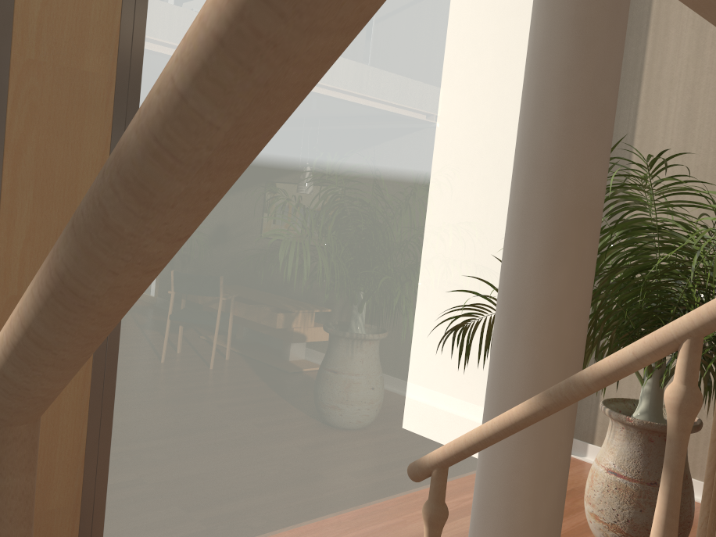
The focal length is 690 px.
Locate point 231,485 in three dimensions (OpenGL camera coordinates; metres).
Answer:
(-0.57, -0.98, -3.13)

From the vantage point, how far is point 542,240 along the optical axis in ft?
4.78

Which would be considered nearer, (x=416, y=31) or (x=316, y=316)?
(x=316, y=316)

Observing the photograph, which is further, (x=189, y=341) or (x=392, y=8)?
(x=392, y=8)

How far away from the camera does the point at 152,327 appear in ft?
9.04

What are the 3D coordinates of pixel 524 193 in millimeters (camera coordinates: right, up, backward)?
(356, 160, -1481)

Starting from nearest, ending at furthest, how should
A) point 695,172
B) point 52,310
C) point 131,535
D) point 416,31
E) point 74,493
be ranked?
point 52,310, point 74,493, point 131,535, point 416,31, point 695,172

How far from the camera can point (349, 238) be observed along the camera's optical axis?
11.3 feet

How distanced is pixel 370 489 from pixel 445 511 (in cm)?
257

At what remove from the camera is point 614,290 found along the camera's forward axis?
3263 mm

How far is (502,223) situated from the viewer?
4.31 metres

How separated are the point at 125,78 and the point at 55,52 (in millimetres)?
256

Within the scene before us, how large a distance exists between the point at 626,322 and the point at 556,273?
2218 millimetres

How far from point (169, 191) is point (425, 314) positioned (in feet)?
12.2

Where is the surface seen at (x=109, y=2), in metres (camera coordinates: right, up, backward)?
(-0.89, 0.95, -2.45)

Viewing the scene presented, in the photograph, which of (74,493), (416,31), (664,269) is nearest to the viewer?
(74,493)

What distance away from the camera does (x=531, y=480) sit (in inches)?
58.6

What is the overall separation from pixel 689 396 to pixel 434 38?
3021mm

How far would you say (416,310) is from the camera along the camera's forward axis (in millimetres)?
3856

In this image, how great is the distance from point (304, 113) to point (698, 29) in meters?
2.88

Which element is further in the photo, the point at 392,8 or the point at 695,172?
the point at 695,172

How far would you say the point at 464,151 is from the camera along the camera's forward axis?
3.96 metres

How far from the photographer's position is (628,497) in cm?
336
